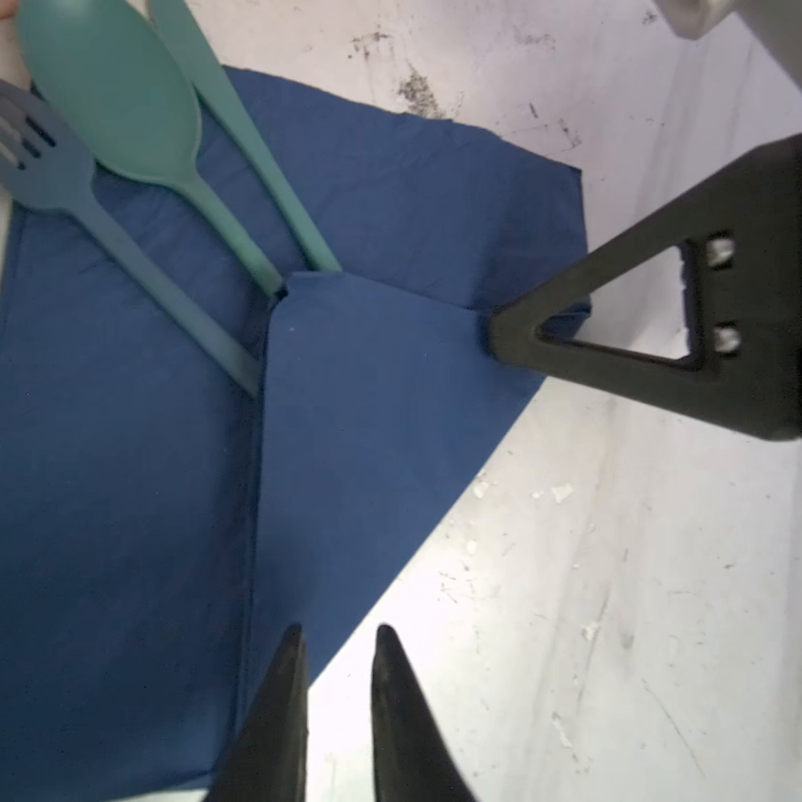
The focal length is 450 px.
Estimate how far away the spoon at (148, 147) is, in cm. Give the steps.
Real size ≈ 3.1 cm
Opposite edges: (119, 173), (198, 105)
Size in the image = √((198 - 119)² + (173 - 105)²) = 104 px
Distance = focal length · real size / size in the image = 450 · 3.1 / 104 = 13.4 cm
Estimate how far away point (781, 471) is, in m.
0.211
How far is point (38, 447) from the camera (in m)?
0.118
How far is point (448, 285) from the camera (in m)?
0.165
